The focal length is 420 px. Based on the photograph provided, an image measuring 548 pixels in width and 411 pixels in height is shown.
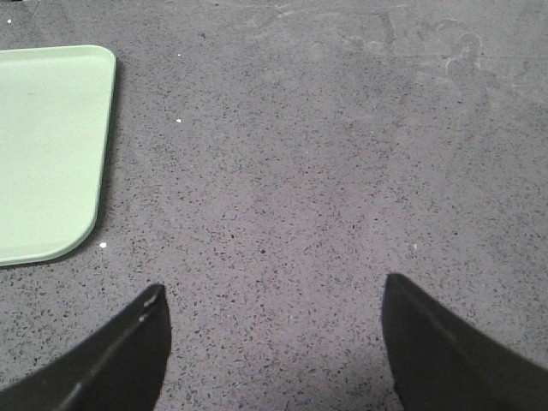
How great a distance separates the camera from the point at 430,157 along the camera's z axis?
1.240ft

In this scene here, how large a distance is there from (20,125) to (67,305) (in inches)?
7.90

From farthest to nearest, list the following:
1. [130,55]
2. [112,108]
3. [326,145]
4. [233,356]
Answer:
[130,55] > [112,108] > [326,145] > [233,356]

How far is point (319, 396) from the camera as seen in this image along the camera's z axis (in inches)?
9.84

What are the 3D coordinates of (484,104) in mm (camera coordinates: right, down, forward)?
(213, -91, 425)

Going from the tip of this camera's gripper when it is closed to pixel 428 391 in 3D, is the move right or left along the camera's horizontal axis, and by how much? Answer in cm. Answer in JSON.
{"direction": "right", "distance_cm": 2.9}

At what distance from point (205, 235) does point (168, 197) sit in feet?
0.166

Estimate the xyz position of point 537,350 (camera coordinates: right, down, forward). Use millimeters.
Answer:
(168, 98, 268)

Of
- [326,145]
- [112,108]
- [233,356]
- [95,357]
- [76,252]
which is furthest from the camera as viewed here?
[112,108]

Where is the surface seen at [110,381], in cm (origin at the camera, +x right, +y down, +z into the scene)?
(-2.9, 3.3, 7.6)

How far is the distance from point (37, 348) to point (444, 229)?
0.295m

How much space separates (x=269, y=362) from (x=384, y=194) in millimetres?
165

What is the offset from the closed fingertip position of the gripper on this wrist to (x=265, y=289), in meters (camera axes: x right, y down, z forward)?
(-0.007, 0.033, 0.176)

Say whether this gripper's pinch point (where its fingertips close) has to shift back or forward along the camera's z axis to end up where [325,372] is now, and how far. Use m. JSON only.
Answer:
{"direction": "forward", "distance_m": 0.142}

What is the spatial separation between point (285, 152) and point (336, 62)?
0.155m

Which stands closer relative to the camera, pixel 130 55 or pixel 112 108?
pixel 112 108

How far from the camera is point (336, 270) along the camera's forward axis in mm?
303

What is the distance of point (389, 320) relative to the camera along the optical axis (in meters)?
0.109

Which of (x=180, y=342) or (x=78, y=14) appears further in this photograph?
(x=78, y=14)

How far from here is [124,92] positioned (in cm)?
43.1

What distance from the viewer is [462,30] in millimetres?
518

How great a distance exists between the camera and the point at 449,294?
0.960ft

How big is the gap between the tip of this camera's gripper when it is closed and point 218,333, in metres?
0.170

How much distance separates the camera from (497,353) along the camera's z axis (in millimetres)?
75

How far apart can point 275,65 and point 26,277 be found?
316 mm

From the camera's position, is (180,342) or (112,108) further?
(112,108)

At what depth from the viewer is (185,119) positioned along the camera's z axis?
1.333 feet
